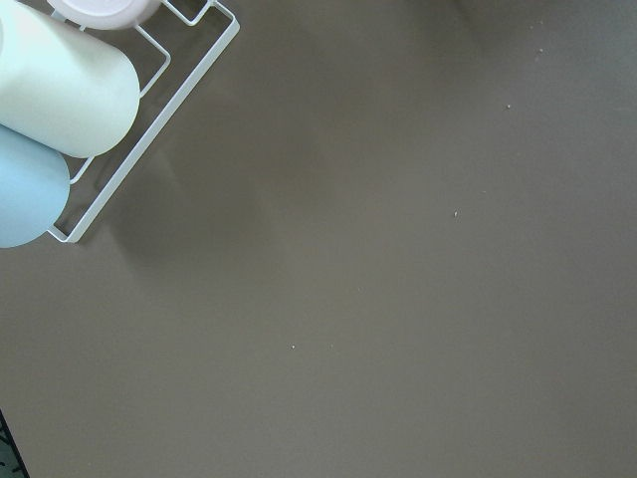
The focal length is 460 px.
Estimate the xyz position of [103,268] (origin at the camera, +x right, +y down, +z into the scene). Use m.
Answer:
(-0.178, 0.022, 0.382)

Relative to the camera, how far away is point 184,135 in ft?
1.240

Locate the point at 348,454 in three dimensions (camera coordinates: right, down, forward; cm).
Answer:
(2.3, 16.5, 35.9)

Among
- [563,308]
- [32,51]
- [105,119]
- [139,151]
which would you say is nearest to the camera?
[32,51]

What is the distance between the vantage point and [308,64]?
14.53 inches

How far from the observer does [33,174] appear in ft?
0.908

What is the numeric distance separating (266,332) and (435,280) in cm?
13.8

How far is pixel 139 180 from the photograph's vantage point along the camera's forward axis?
381 mm

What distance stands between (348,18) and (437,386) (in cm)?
29.6

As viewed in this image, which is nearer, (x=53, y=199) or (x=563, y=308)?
(x=53, y=199)

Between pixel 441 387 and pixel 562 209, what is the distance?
0.163 metres

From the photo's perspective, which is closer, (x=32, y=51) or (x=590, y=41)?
(x=32, y=51)

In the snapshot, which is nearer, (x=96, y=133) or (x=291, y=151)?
(x=96, y=133)

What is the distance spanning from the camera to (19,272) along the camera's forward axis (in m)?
0.389

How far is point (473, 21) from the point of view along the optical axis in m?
0.357

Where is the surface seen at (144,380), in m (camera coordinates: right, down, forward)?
(-0.142, 0.113, 0.377)

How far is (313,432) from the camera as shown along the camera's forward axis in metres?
0.362

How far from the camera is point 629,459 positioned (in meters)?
0.339

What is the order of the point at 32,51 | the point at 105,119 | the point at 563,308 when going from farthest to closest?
the point at 563,308 → the point at 105,119 → the point at 32,51

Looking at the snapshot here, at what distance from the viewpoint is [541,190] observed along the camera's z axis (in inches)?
13.75

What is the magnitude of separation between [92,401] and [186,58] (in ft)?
0.960

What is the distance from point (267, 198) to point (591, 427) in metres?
0.300

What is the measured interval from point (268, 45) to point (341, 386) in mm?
278
